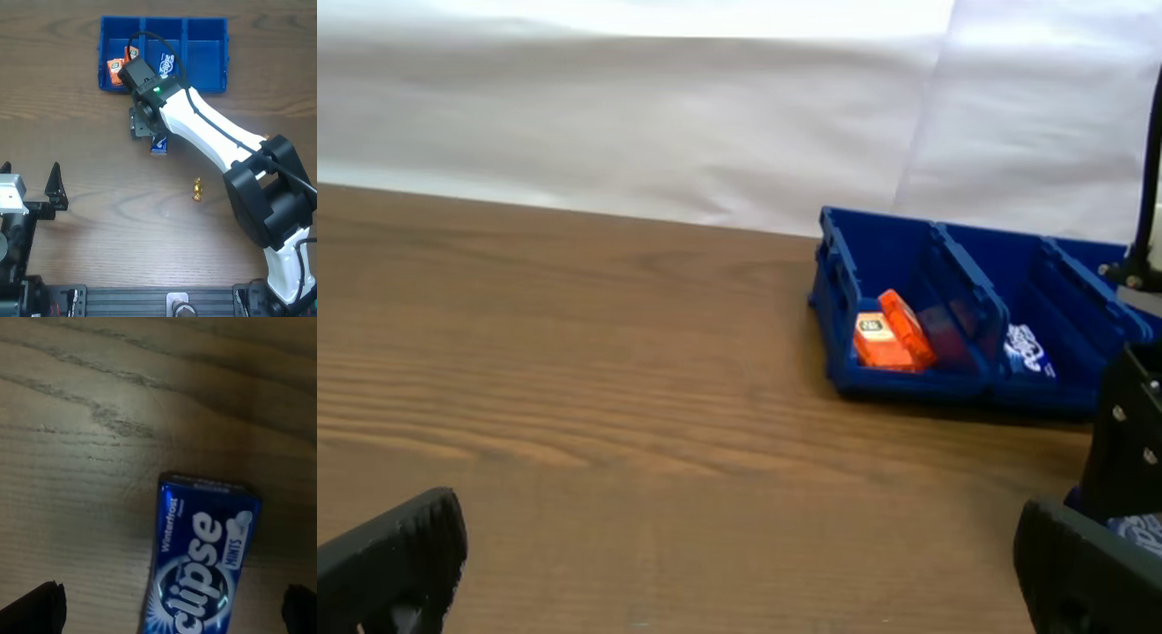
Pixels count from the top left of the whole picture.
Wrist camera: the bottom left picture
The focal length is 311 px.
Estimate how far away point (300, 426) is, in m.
0.126
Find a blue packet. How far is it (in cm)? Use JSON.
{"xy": [203, 564], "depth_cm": 11.4}
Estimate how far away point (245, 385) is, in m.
0.124
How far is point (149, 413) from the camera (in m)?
0.128
